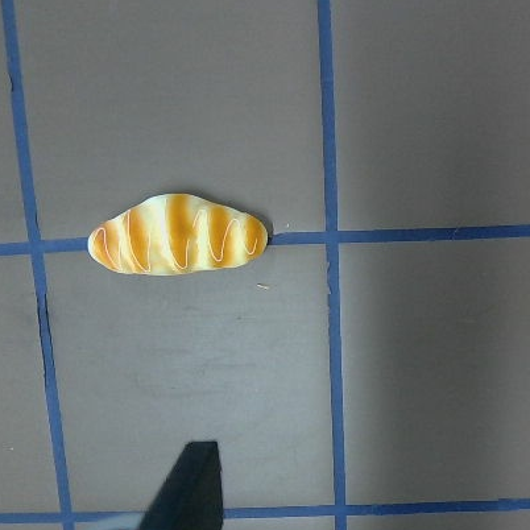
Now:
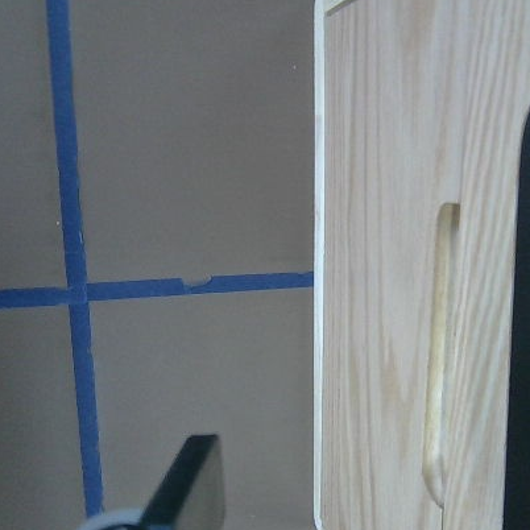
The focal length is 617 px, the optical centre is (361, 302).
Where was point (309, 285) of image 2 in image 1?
out of view
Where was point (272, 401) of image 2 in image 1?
out of view
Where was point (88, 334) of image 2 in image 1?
out of view
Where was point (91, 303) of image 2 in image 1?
out of view
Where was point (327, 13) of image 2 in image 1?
out of view
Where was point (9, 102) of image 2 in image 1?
out of view
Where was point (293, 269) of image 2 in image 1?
out of view
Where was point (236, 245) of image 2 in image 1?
out of view
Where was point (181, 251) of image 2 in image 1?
out of view
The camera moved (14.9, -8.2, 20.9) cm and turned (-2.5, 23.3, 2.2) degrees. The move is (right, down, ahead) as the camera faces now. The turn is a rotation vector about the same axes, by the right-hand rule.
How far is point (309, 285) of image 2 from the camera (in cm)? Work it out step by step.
In image 1: out of view, so can't triangulate
Depth by eye ≈ 37.6 cm
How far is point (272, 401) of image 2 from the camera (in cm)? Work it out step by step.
In image 1: out of view, so can't triangulate
Depth by eye ≈ 38.2 cm
